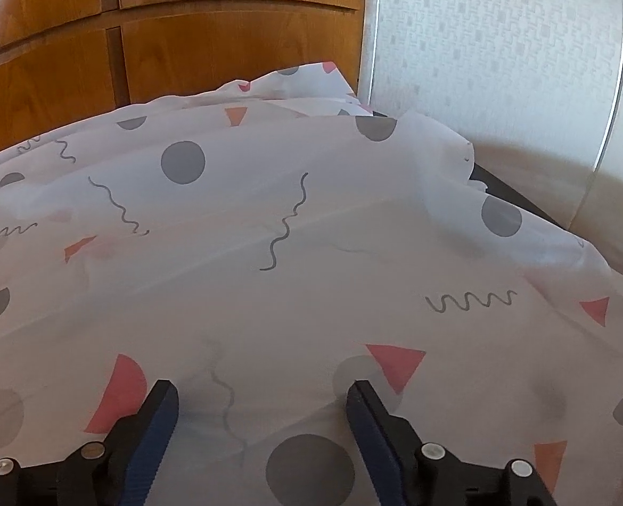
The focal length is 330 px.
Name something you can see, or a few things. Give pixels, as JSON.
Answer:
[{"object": "white wall", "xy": [508, 60]}]

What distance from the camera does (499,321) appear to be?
6.18 inches

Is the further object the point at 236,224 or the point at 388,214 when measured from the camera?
the point at 388,214

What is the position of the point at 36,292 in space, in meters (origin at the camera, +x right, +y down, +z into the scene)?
(-0.154, 0.017, 0.137)

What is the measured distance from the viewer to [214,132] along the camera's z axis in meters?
0.210

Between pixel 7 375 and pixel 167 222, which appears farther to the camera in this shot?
pixel 167 222

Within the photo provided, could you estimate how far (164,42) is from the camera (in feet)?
1.082

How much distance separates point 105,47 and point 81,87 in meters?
0.060

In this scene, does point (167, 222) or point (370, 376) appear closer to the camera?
point (370, 376)

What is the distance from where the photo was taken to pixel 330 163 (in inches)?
8.53

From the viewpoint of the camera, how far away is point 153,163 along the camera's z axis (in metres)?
0.202

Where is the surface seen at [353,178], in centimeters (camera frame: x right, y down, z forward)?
(2.9, -5.1, 21.9)

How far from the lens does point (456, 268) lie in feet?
0.610

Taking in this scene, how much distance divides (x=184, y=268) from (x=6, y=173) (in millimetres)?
242

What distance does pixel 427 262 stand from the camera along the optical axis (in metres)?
0.187

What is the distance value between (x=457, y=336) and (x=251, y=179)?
15.6 centimetres

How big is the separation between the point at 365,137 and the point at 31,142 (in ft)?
1.271

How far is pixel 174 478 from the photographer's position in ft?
0.276
